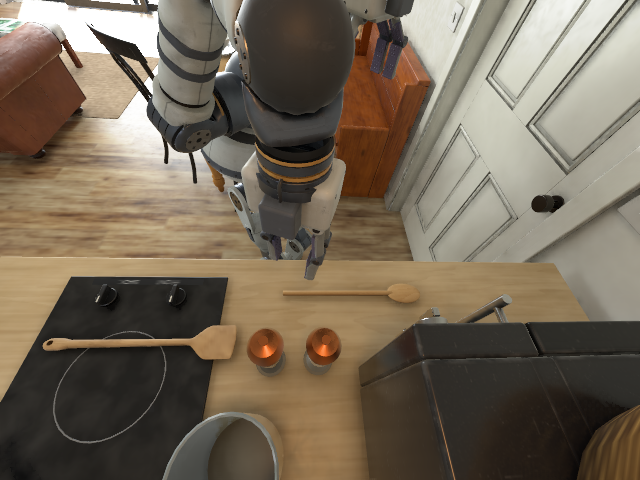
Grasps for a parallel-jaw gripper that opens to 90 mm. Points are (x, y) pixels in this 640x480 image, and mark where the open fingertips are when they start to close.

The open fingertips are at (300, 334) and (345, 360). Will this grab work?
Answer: Yes

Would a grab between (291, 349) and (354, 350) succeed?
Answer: Yes

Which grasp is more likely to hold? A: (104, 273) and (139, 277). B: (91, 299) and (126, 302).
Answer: B

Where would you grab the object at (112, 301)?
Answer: [[92, 294], [129, 297]]

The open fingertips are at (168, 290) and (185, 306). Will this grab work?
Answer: Yes

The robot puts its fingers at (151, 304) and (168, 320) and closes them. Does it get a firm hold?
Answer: No

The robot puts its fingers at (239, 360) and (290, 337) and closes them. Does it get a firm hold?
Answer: Yes

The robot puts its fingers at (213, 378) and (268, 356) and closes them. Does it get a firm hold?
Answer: No

